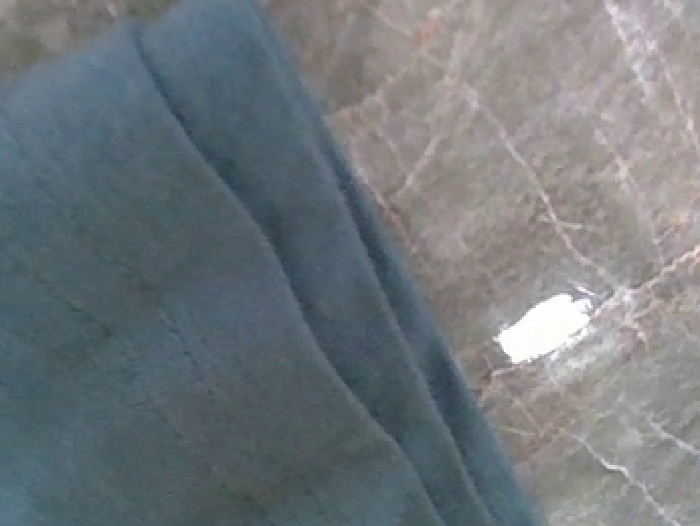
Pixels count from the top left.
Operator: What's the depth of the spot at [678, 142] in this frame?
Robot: 3.5 inches
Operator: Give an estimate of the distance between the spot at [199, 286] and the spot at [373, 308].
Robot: 0.7 inches
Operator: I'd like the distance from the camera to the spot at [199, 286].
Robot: 3.0 inches
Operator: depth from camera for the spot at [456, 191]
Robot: 3.4 inches
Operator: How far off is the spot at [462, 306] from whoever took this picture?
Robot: 3.6 inches
